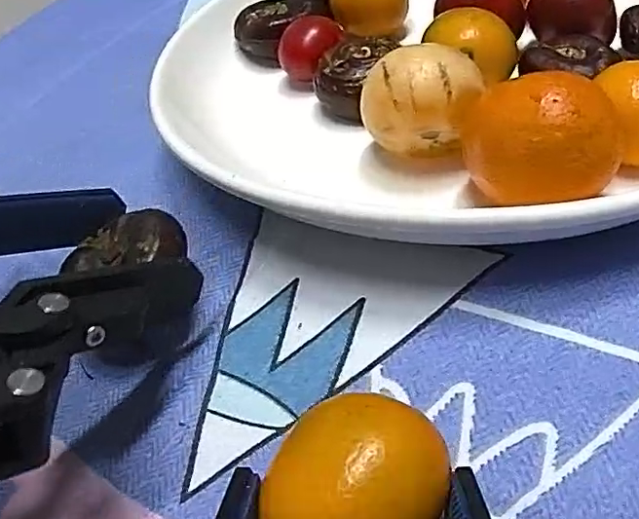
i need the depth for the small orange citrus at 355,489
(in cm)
Close to 9.9 centimetres.
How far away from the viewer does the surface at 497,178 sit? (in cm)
About 15.5 centimetres.
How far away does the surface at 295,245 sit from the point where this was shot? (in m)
I'd say 0.196 metres.
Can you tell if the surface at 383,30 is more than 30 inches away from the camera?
nope
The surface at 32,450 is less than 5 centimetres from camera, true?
nope
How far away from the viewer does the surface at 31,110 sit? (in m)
Somewhere near 0.340 metres.
